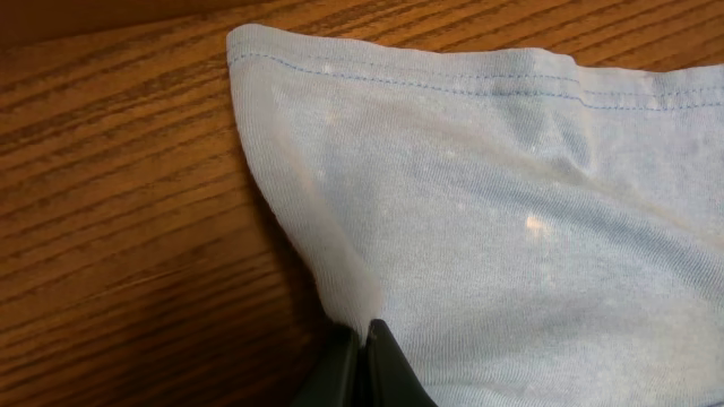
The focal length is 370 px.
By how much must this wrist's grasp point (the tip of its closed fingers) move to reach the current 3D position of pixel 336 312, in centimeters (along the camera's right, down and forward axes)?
(-0.7, -0.4, 0.7)

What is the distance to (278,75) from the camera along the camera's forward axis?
123 millimetres

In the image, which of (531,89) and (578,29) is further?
(578,29)

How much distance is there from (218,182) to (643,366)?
0.146 m

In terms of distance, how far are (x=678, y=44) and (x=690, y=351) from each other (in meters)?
0.129

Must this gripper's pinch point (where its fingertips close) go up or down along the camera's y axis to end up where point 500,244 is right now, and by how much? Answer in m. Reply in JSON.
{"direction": "up", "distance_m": 0.021}

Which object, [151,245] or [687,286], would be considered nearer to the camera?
[151,245]

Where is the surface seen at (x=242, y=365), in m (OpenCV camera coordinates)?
(-0.033, 0.044, 0.099)

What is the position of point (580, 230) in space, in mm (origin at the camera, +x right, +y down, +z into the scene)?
(74, 9, 125)

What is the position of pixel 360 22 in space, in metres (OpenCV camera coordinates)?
(-0.001, -0.069, 0.139)

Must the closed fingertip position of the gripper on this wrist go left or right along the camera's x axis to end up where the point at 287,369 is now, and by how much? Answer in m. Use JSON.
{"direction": "left", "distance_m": 0.020}

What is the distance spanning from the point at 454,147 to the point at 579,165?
49 mm

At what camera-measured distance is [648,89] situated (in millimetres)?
145

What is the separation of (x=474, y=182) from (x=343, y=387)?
0.082 meters

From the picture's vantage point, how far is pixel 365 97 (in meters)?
0.127

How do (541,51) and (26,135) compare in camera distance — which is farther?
(541,51)

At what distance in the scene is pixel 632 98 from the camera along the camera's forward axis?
0.143 m

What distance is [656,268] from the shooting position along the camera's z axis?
0.125 metres

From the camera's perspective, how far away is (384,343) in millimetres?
76

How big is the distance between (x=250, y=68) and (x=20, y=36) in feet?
0.228

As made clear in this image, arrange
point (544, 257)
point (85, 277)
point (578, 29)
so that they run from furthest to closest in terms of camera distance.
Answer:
point (578, 29)
point (544, 257)
point (85, 277)

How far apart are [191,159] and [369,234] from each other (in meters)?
0.060

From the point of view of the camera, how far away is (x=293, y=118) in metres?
0.121

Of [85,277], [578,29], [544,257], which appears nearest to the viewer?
[85,277]

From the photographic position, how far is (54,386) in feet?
0.303

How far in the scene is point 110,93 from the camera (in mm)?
117

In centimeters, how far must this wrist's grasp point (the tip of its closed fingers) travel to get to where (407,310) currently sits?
2.1
